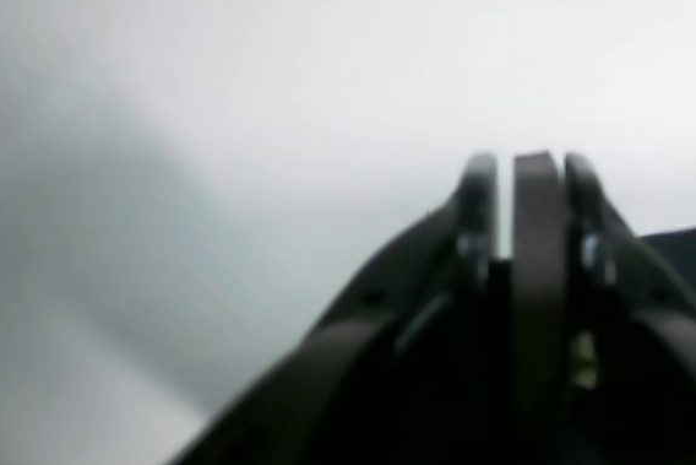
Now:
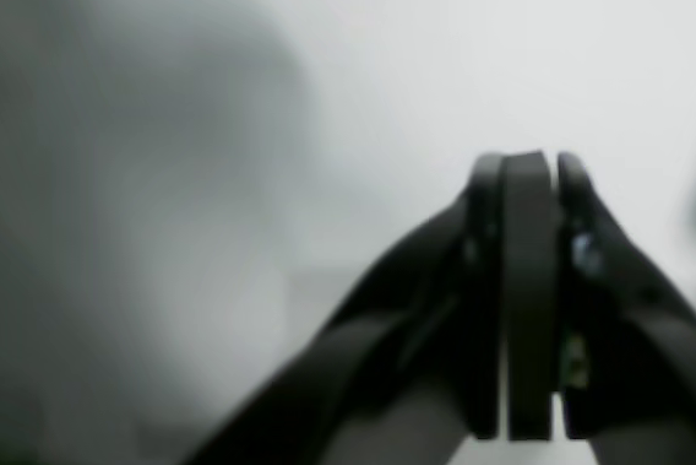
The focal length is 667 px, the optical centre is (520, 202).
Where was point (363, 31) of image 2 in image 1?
[43, 428]
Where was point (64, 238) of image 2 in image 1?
out of view
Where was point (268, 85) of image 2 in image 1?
out of view
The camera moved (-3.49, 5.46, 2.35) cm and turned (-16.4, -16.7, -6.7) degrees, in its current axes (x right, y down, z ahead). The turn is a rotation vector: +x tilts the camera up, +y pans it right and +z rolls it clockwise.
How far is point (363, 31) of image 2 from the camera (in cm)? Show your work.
In image 1: (43, 428)
Lens distortion: small
With the camera's turn undone = (43, 428) rotated by (16.4, 16.7, 6.7) degrees = (296, 175)
Shift in y = 175 - 31 = 144 px
Pixels from centre = 175 - 202 = -27 px
Depth = (focal length × move down - pixels from centre × move ahead) / shift = (667 × 5.46 - (-27) × 2.35) / 144 = (3641.82 - (-63.45)) / 144 = 3705.27 / 144 = 25.7 cm
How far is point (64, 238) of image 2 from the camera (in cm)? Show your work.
In image 1: out of view, so can't triangulate
Depth by eye ≈ 29.4 cm
